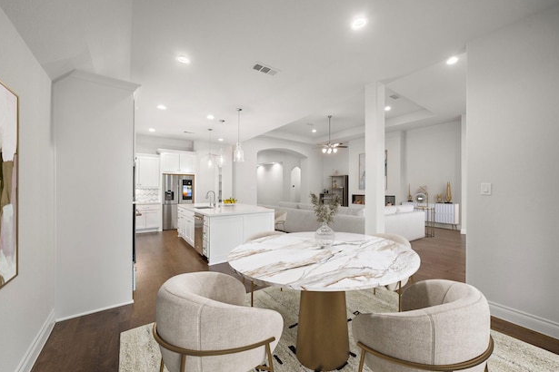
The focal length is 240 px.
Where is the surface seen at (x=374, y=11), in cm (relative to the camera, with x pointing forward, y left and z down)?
(207, -82, -150)

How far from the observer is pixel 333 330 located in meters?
1.53

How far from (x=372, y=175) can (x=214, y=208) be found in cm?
299

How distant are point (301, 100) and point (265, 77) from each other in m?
1.02

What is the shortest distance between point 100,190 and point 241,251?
173cm

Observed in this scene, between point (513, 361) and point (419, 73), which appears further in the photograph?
point (419, 73)

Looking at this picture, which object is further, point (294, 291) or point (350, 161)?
point (350, 161)

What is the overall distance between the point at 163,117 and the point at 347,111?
14.4ft

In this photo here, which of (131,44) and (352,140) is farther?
(352,140)

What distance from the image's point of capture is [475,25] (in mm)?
2256

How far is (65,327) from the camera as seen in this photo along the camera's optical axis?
81.2 inches

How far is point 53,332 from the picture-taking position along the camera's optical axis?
2.00m

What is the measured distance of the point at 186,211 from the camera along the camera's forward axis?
5.11m

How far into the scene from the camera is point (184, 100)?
424 cm

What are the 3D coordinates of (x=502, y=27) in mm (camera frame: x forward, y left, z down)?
(2265, -2096, -1494)

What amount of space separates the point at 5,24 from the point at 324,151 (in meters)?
6.36

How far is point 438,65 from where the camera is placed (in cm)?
356

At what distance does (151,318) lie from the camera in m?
2.21

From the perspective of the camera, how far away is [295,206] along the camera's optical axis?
6366 mm

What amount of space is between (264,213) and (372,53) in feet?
9.57

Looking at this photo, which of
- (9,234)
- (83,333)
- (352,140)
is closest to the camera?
(9,234)

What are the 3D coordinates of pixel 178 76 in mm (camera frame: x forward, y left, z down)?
(3323, 1396, -1513)

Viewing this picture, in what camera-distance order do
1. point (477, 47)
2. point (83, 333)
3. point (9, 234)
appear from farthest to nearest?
1. point (477, 47)
2. point (83, 333)
3. point (9, 234)
